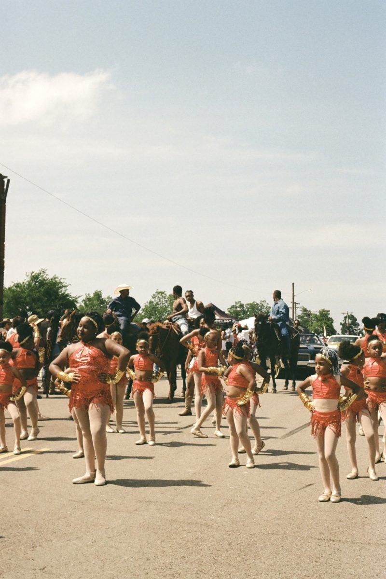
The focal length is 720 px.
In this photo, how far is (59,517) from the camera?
676 cm

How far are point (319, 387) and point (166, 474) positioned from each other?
2355mm

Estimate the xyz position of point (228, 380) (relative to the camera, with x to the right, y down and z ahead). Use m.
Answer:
(0.46, 1.20, 9.48)

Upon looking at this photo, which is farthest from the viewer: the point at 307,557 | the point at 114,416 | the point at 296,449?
the point at 114,416

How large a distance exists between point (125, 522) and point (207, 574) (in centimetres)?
154

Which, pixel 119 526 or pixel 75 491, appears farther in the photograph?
pixel 75 491

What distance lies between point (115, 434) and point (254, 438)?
2335mm

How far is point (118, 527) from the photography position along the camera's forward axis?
643 centimetres

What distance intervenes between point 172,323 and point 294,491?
10.4m

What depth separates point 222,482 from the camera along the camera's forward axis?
8398 mm

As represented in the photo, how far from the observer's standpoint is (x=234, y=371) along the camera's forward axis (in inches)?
375

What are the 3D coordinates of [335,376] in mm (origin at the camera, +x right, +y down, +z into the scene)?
(1515, 929, 7730)

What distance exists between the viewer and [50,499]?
7.48 meters

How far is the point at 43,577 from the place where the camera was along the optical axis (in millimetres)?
5129

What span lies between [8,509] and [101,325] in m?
2.26

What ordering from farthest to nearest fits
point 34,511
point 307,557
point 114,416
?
point 114,416, point 34,511, point 307,557

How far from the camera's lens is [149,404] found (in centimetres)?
1059

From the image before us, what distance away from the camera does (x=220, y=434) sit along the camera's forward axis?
11867mm

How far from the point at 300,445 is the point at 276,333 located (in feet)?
30.5

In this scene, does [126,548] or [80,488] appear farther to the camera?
[80,488]

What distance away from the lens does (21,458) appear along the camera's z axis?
32.5ft

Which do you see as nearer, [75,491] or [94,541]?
[94,541]

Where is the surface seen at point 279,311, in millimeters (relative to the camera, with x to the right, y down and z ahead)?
(2473, 630, 20812)
